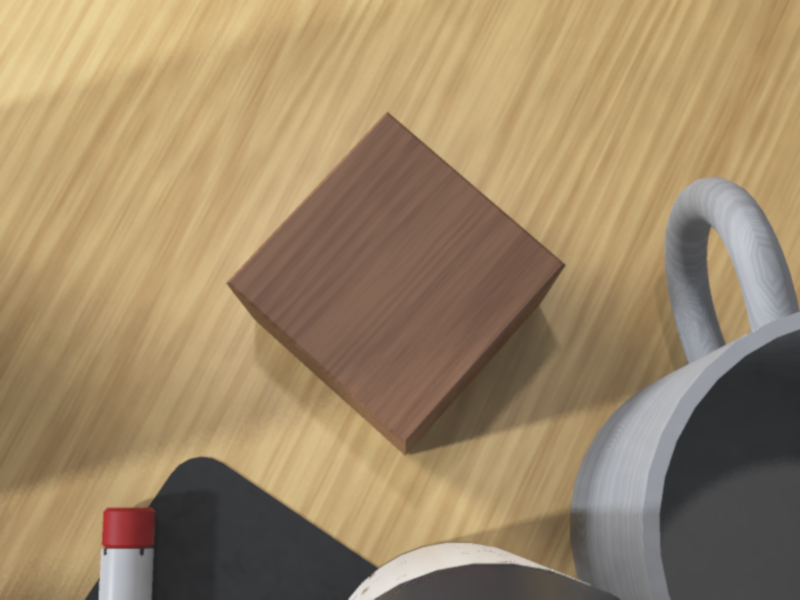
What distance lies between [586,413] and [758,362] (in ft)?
0.156

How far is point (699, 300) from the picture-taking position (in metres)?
0.285

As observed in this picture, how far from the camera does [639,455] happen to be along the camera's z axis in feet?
0.748

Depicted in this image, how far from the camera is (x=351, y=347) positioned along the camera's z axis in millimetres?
258

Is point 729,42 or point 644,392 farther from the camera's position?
point 729,42

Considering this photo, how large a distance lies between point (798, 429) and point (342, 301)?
0.127m

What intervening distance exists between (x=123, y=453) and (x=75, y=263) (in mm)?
52

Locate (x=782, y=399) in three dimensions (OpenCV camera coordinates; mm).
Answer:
(98, 26, 305)

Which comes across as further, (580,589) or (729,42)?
(729,42)

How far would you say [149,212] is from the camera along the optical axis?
0.319 m

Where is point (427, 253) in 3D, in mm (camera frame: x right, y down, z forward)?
(6, -10, 262)

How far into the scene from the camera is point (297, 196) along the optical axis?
12.57 inches

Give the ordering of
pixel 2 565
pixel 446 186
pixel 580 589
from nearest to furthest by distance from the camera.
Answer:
pixel 580 589 → pixel 446 186 → pixel 2 565

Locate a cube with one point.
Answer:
(396, 282)

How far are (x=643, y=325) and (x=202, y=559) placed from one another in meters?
0.129

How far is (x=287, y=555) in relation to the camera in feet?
0.992

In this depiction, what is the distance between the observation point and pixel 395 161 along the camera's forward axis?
0.872 feet

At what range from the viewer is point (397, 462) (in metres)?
0.307
